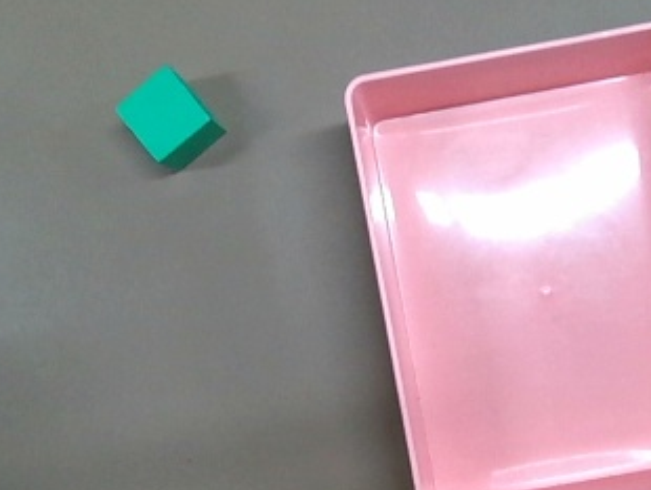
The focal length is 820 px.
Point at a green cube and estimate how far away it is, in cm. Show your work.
Location: (177, 129)
Opposite edges: (141, 87), (198, 154)
Size in pixels = √((198 - 141)² + (154 - 87)²) = 88 px
Real size ≈ 5.9 cm
Depth = focal length × real size / size in pixels = 820 × 5.9 / 88 = 55.0 cm
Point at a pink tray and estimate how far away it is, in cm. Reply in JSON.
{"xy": [555, 188], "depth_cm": 61.0}
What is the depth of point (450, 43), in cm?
60.0
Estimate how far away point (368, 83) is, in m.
0.512
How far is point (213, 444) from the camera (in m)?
0.640
